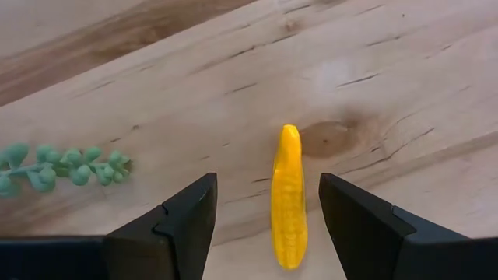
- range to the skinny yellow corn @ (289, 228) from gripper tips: 21 millimetres
